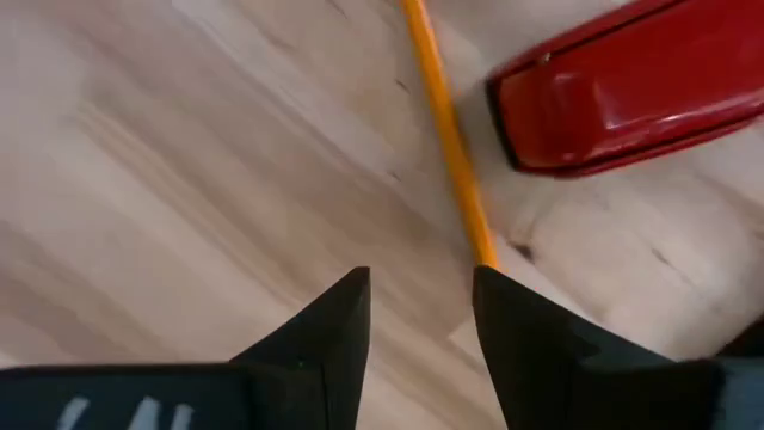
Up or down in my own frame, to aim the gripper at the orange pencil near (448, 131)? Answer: You'd move up.
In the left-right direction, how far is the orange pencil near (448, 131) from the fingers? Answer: It's 0.4 inches to the right.
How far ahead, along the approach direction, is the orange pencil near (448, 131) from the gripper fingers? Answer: That'd be 1.8 inches.
